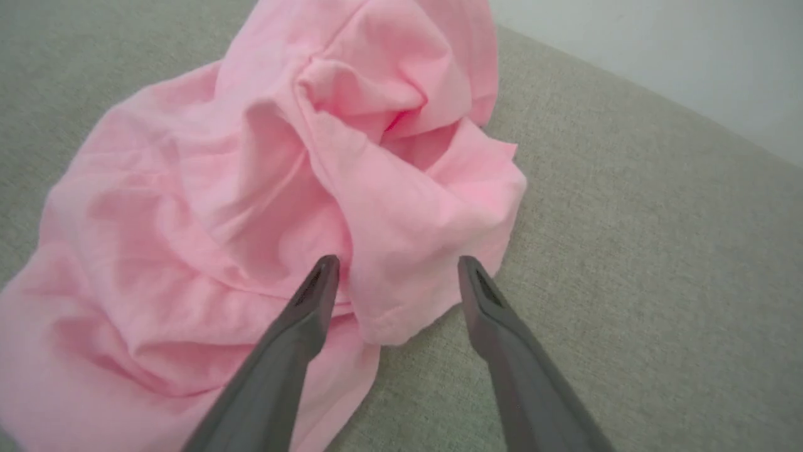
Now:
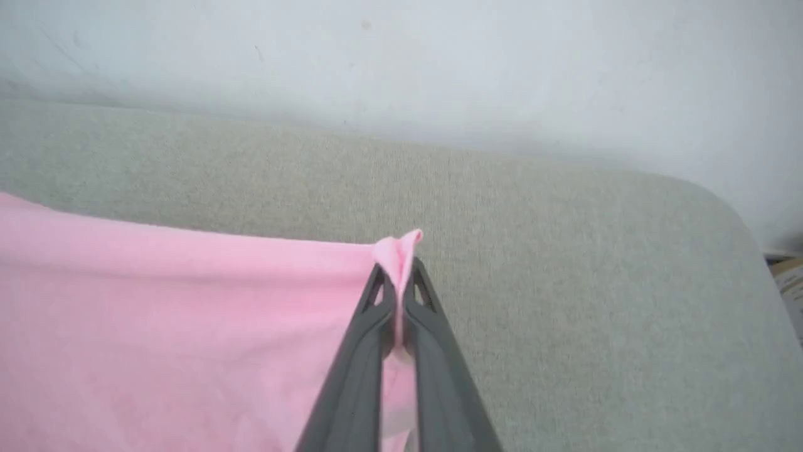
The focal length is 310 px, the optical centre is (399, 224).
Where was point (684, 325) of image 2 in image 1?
out of view
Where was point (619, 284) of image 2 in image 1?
out of view
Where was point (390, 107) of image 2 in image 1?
[638, 66]
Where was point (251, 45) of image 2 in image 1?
out of view
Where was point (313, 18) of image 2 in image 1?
out of view
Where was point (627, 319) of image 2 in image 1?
out of view
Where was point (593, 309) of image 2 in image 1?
out of view
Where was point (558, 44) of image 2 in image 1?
out of view
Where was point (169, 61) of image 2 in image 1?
out of view
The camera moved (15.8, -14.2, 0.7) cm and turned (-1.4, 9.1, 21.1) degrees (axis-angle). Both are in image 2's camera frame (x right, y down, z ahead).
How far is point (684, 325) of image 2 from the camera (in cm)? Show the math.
Same point in image 1: out of view, so can't triangulate
Depth ≈ 24.4 cm
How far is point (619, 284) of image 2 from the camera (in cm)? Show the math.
Same point in image 1: out of view, so can't triangulate
Depth ≈ 25.5 cm
